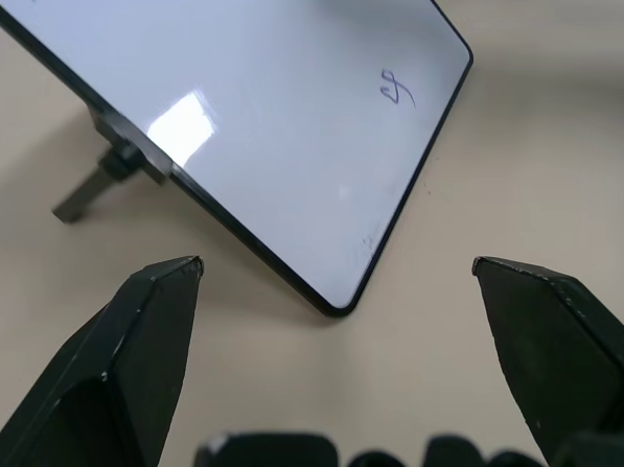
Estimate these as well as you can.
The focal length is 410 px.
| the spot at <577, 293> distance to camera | 7.3 cm |
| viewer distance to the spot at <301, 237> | 17.2 cm |
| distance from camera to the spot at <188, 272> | 9.5 cm |
